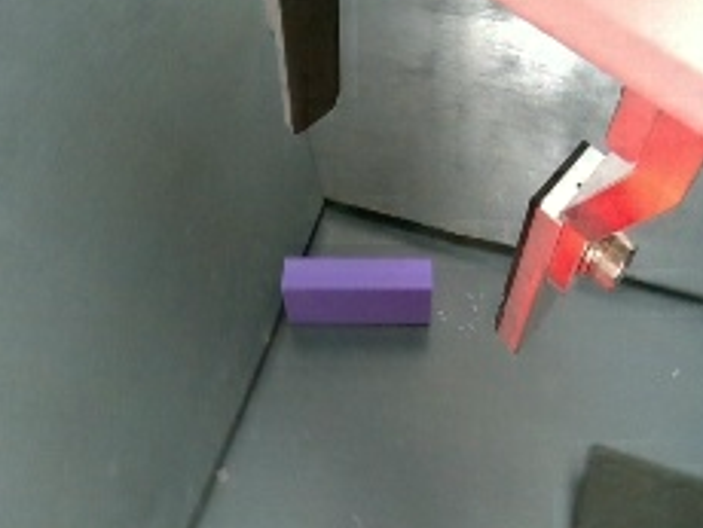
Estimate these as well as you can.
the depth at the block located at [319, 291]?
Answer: Close to 0.318 m.
